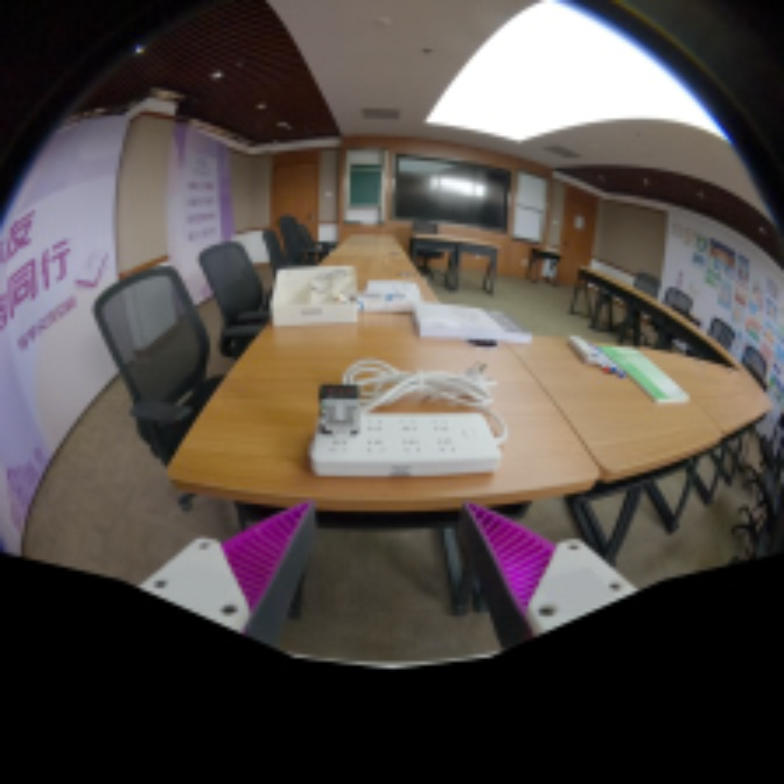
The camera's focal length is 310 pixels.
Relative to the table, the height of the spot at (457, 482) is 0.0 inches.
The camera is 10.5 inches above the table.
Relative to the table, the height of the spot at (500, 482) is 0.0 inches.
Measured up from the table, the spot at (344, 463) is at 0.8 inches.
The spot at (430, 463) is 0.8 inches above the table.
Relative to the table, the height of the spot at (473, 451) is 1.1 inches.
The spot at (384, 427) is 1.1 inches above the table.
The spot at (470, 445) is 1.1 inches above the table.
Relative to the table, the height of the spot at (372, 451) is 1.1 inches.
